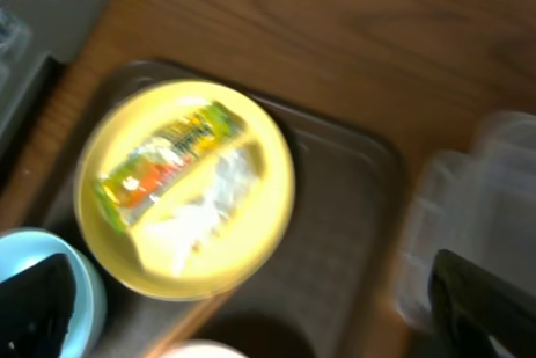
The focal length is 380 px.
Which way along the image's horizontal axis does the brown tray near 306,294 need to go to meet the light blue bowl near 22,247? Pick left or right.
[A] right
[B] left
B
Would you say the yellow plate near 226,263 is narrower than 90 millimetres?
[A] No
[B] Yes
A
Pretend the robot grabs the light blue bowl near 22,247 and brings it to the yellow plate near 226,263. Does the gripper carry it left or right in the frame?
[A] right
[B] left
A
